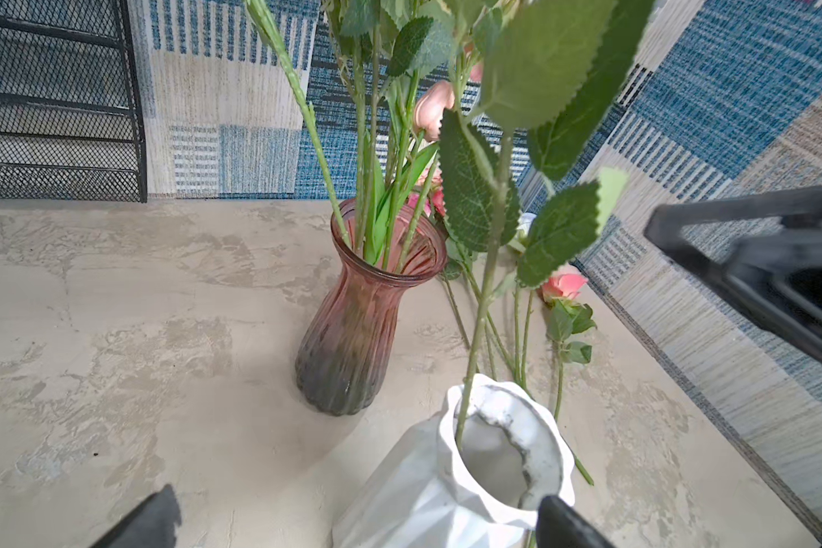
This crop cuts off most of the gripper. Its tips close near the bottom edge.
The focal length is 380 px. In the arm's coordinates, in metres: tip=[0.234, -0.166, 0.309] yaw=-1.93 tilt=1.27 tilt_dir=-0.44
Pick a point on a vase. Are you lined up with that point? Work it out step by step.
Vase: at (447, 504)
Spot straight below the gripper: below the image
Offset right in the image ≈ 0.068 m
Offset up in the image ≈ 0.034 m
Image right, in the arm's axes = (cos(yaw), sin(yaw)) = (cos(-1.93), sin(-1.93)) = (-0.352, -0.936)
Image up, in the arm's axes = (-sin(yaw), cos(yaw)) = (0.936, -0.352)
Move = offset right * image right + offset up * image up = 0.068 * (-0.352, -0.936) + 0.034 * (0.936, -0.352) = (0.008, -0.076) m
Goal = tip + move = (0.234, -0.166) + (0.008, -0.076) = (0.242, -0.242) m
Length of the move = sqrt(0.008^2 + (-0.076)^2) = 0.076 m
Lined up (within 0.02 m)? 0.076 >= 0.02, so no
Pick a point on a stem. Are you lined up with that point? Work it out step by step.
Stem: at (507, 144)
Spot straight below the gripper: below the image
Offset right in the image ≈ 0.037 m
Offset up in the image ≈ 0.091 m
Image right, in the arm's axes = (cos(yaw), sin(yaw)) = (cos(-1.93), sin(-1.93)) = (-0.352, -0.936)
Image up, in the arm's axes = (-sin(yaw), cos(yaw)) = (0.936, -0.352)
Move = offset right * image right + offset up * image up = 0.037 * (-0.352, -0.936) + 0.091 * (0.936, -0.352) = (0.072, -0.067) m
Goal = tip + move = (0.234, -0.166) + (0.072, -0.067) = (0.306, -0.233) m
Length of the move = sqrt(0.072^2 + (-0.067)^2) = 0.098 m
Lined up (within 0.02 m)? 0.098 >= 0.02, so no
